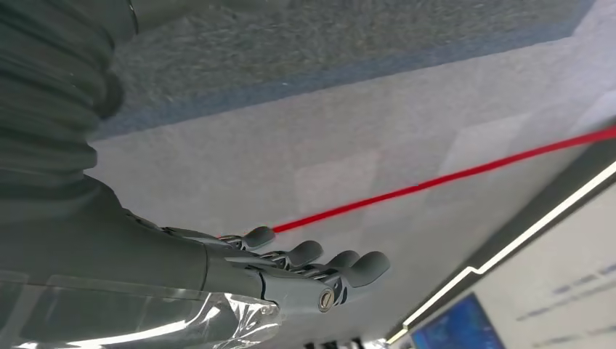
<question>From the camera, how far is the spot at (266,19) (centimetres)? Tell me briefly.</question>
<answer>Somewhere near 104.7 cm.</answer>
